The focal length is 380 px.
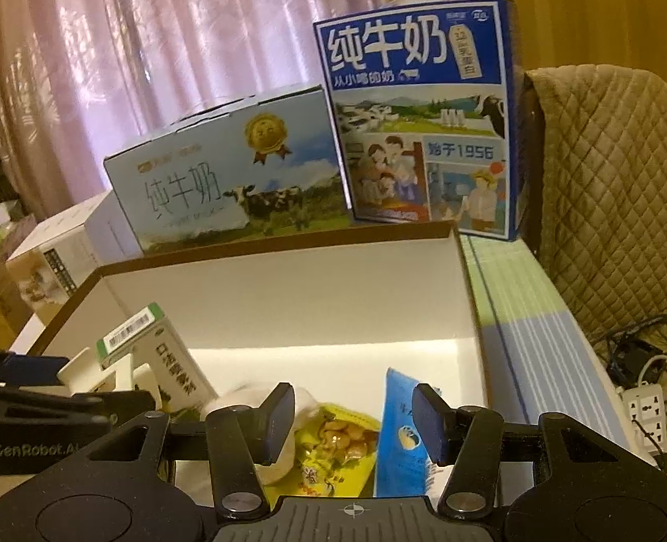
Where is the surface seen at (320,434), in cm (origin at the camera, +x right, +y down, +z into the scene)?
(-1.0, 11.5, 25.2)

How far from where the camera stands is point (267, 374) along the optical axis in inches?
13.08

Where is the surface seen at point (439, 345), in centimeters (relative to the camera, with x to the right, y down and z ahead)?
(9.1, 6.3, 31.6)

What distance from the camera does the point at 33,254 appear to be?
434 mm

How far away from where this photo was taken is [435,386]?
28.3cm

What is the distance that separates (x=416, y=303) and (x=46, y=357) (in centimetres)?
27.3

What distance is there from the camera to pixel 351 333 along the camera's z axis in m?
0.330

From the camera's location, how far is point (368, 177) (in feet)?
1.582

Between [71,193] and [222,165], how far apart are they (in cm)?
146.2

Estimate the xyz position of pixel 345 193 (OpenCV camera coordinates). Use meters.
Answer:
(0.014, -0.094, 0.460)

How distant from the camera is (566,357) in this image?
27.1 cm

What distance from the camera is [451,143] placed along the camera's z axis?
394mm

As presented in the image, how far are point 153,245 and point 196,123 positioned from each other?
16.7cm

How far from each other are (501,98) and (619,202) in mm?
306

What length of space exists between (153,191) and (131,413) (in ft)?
1.086

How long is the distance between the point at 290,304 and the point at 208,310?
0.083 m

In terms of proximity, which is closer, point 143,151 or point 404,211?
point 143,151

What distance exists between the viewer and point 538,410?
0.790 feet

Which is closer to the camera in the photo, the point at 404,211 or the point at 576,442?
the point at 576,442

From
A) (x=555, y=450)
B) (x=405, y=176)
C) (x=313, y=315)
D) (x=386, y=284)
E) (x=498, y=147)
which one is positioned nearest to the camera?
(x=555, y=450)

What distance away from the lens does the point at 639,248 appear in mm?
501

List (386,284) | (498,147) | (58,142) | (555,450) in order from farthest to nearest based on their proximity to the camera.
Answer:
(58,142), (498,147), (386,284), (555,450)

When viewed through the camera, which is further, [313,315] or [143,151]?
[143,151]
